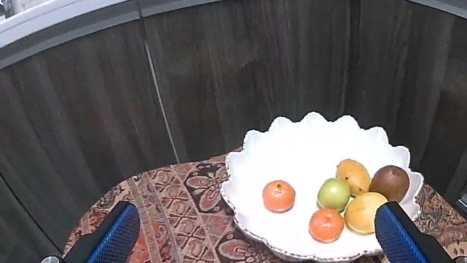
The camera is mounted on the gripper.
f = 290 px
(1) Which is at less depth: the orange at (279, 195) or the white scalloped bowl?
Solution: The orange.
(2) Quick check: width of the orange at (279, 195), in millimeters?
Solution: Approximately 46 millimetres.
